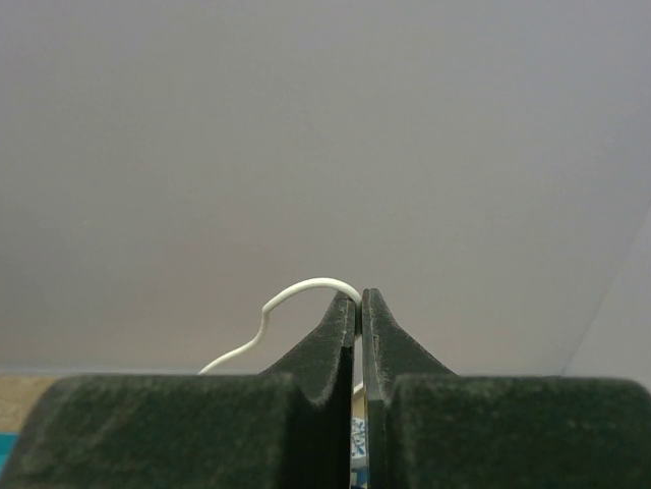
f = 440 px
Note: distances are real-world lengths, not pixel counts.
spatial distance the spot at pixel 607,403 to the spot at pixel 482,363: 74 centimeters
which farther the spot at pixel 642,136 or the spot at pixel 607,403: the spot at pixel 642,136
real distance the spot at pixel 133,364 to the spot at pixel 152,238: 26 centimeters
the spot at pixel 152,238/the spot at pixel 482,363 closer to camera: the spot at pixel 152,238
